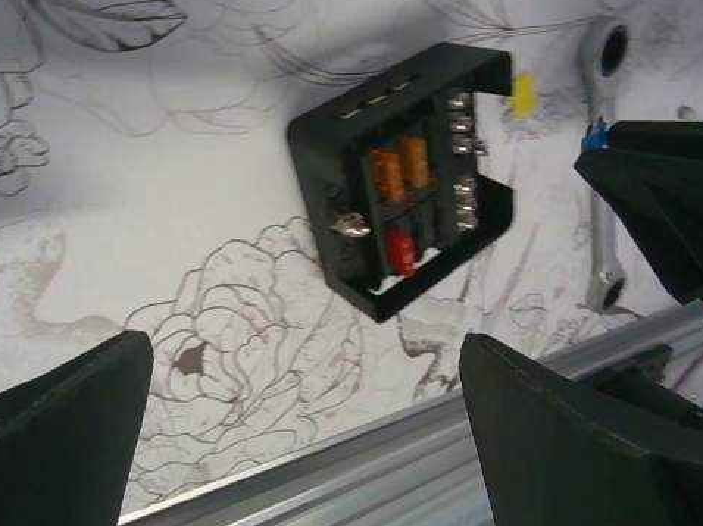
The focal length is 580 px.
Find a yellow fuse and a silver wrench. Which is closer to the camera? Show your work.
Yellow fuse: pixel (414, 146), depth ~ 20.8 cm
Silver wrench: pixel (602, 50), depth ~ 28.8 cm
Depths: 20.8 < 28.8
Closer: yellow fuse
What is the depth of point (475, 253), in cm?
25.9
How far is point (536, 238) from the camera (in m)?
0.350
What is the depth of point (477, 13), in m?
0.243
